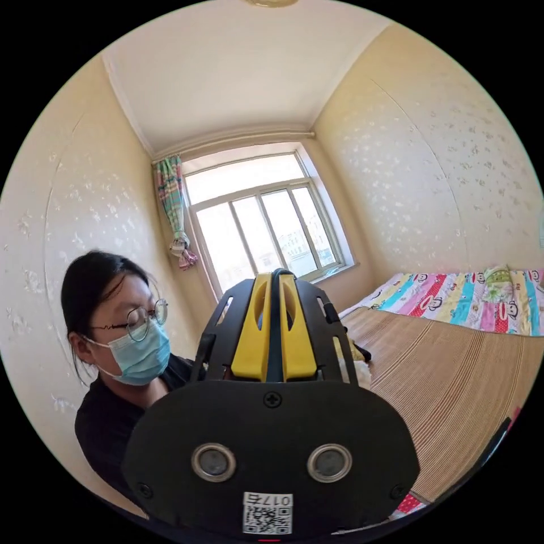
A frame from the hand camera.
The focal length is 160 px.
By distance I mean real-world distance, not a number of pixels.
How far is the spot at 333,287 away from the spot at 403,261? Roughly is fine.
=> ~0.9 meters
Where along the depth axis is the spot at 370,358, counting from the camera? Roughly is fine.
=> Around 0.7 meters.
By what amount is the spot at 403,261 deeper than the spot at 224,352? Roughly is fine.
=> Roughly 1.5 meters farther from the camera.
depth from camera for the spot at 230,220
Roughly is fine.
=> 1.9 meters from the camera.
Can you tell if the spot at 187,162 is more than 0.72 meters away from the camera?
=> yep
